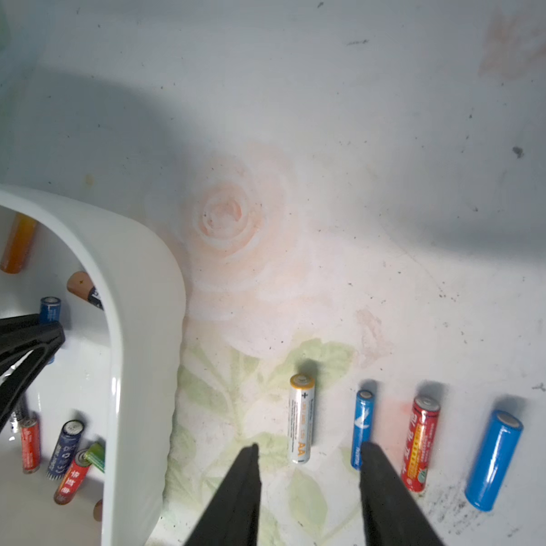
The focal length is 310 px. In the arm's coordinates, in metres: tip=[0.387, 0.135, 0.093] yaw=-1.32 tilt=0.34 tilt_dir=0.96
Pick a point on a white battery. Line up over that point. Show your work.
White battery: pixel (302, 385)
Going straight down, the gripper lands at: (335, 345)
Error right in the picture ≈ -0.016 m
Error up in the picture ≈ -0.020 m
Picture right, in the arm's axes = (cos(yaw), sin(yaw)) = (cos(-1.32), sin(-1.32)) = (0.248, -0.969)
Picture up, in the arm's axes = (-sin(yaw), cos(yaw)) = (0.969, 0.248)
Move = error right × picture right + error up × picture up = -0.016 × (0.248, -0.969) + (-0.020) × (0.969, 0.248) = (-0.023, 0.011) m
New position = tip + move = (0.387, 0.135) + (-0.023, 0.011) = (0.364, 0.146) m
Length of the move = √((-0.023)² + 0.011²) = 0.025 m
Lined up to begin with (within 0.02 m)? 0.025 ≥ 0.02, so no
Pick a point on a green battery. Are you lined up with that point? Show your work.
Green battery: pixel (96, 450)
Going straight down, the gripper lands at: (335, 345)
Error right in the picture ≈ -0.172 m
Error up in the picture ≈ -0.089 m
Picture right, in the arm's axes = (cos(yaw), sin(yaw)) = (cos(-1.32), sin(-1.32)) = (0.248, -0.969)
Picture up, in the arm's axes = (-sin(yaw), cos(yaw)) = (0.969, 0.248)
Move = error right × picture right + error up × picture up = -0.172 × (0.248, -0.969) + (-0.089) × (0.969, 0.248) = (-0.129, 0.145) m
New position = tip + move = (0.387, 0.135) + (-0.129, 0.145) = (0.258, 0.280) m
Length of the move = √((-0.129)² + 0.145²) = 0.194 m
Lined up (within 0.02 m)? 0.194 ≥ 0.02, so no
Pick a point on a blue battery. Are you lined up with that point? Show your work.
Blue battery: pixel (505, 427)
Going straight down, the gripper lands at: (335, 345)
Error right in the picture ≈ 0.086 m
Error up in the picture ≈ -0.027 m
Picture right, in the arm's axes = (cos(yaw), sin(yaw)) = (cos(-1.32), sin(-1.32)) = (0.248, -0.969)
Picture up, in the arm's axes = (-sin(yaw), cos(yaw)) = (0.969, 0.248)
Move = error right × picture right + error up × picture up = 0.086 × (0.248, -0.969) + (-0.027) × (0.969, 0.248) = (-0.005, -0.090) m
New position = tip + move = (0.387, 0.135) + (-0.005, -0.090) = (0.382, 0.045) m
Length of the move = √((-0.005)² + (-0.090)²) = 0.090 m
Lined up (within 0.02 m)? 0.090 ≥ 0.02, so no
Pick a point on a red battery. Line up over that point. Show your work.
Red battery: pixel (427, 408)
Going straight down, the gripper lands at: (335, 345)
Error right in the picture ≈ 0.050 m
Error up in the picture ≈ -0.024 m
Picture right, in the arm's axes = (cos(yaw), sin(yaw)) = (cos(-1.32), sin(-1.32)) = (0.248, -0.969)
Picture up, in the arm's axes = (-sin(yaw), cos(yaw)) = (0.969, 0.248)
Move = error right × picture right + error up × picture up = 0.050 × (0.248, -0.969) + (-0.024) × (0.969, 0.248) = (-0.011, -0.054) m
New position = tip + move = (0.387, 0.135) + (-0.011, -0.054) = (0.376, 0.081) m
Length of the move = √((-0.011)² + (-0.054)²) = 0.055 m
Lined up to begin with (within 0.02 m)? 0.055 ≥ 0.02, so no
